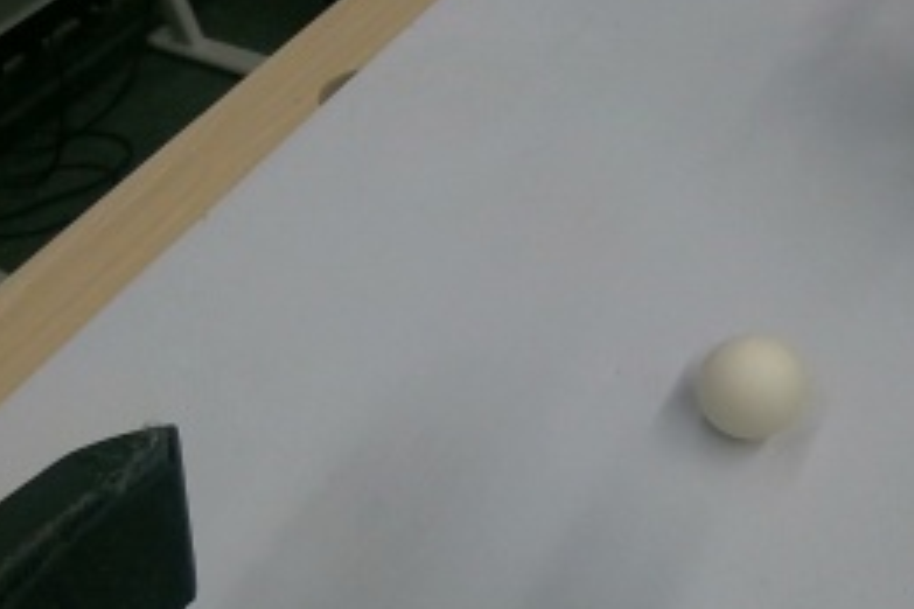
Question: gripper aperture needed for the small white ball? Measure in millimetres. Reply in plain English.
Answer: I'd estimate 38 millimetres.

